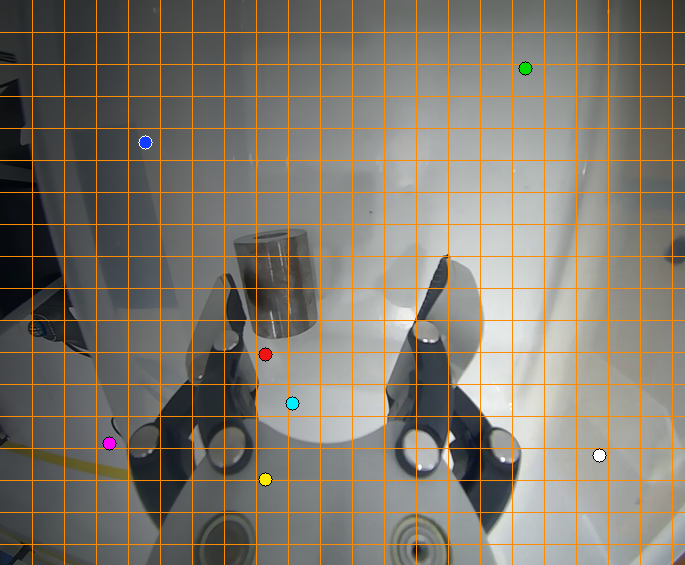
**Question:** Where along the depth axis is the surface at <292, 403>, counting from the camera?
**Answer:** 19.0 cm

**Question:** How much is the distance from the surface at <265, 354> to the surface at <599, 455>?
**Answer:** 21.2 cm

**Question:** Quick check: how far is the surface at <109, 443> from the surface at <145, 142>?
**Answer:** 127.2 cm

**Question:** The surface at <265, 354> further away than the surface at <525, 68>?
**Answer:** Yes

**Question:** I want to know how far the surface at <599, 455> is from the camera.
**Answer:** 12.6 cm

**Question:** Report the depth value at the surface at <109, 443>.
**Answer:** 89.1 cm

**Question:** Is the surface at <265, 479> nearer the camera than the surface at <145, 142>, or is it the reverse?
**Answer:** The surface at <265, 479>

